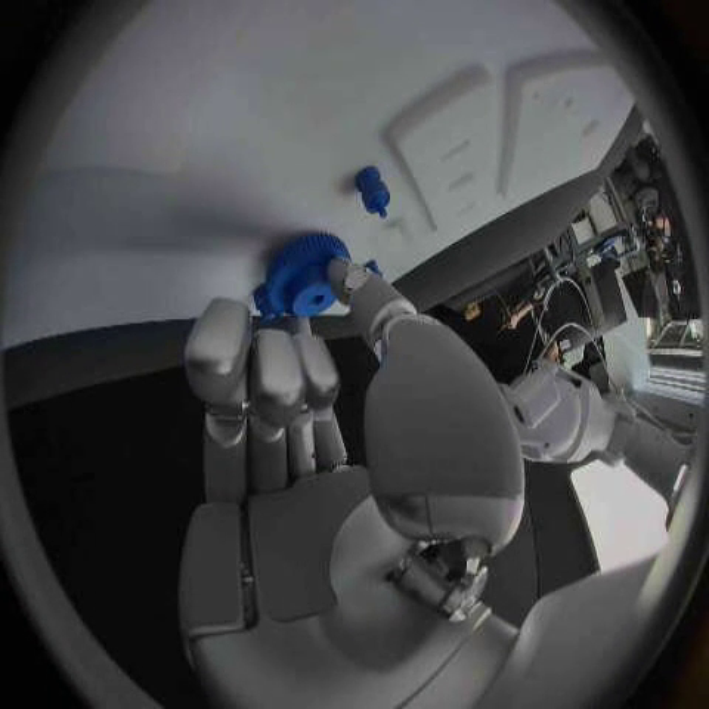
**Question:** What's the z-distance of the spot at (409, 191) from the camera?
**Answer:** 0.103 meters

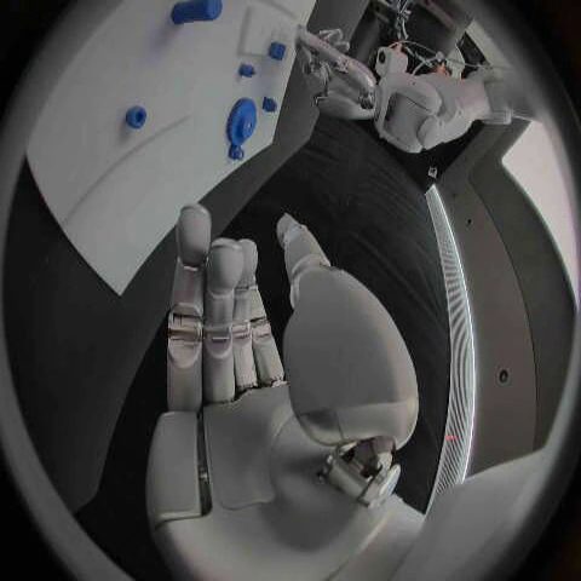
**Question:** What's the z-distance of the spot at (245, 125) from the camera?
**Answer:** 0.180 meters

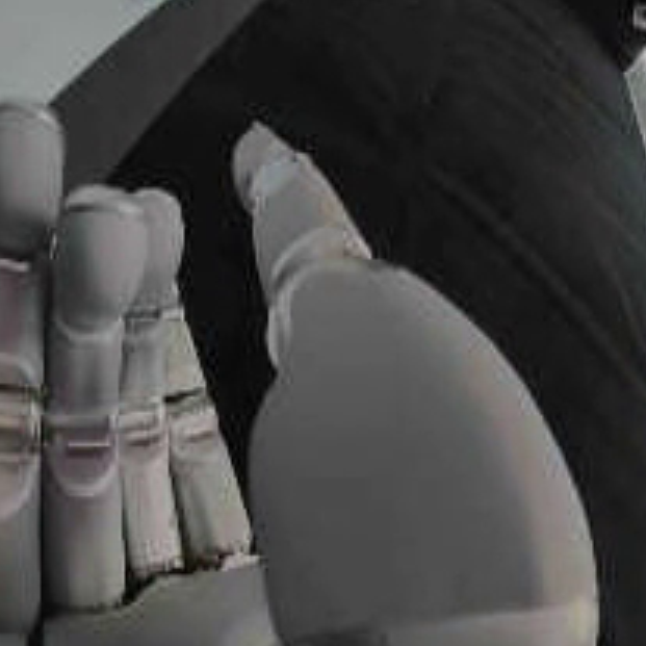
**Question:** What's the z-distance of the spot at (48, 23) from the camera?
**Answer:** 0.163 meters

